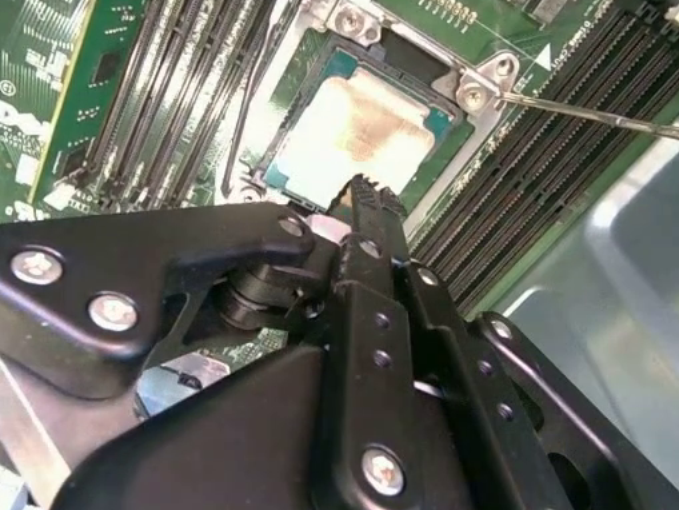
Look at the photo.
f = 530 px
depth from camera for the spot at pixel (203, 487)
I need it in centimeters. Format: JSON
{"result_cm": 5.7}
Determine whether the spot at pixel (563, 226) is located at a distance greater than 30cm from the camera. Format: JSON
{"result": false}
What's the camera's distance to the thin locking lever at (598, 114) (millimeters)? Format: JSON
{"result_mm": 176}
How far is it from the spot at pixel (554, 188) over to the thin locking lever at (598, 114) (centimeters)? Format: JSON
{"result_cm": 3.0}
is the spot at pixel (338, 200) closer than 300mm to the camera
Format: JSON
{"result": true}
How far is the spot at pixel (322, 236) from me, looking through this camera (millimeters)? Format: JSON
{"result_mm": 129}
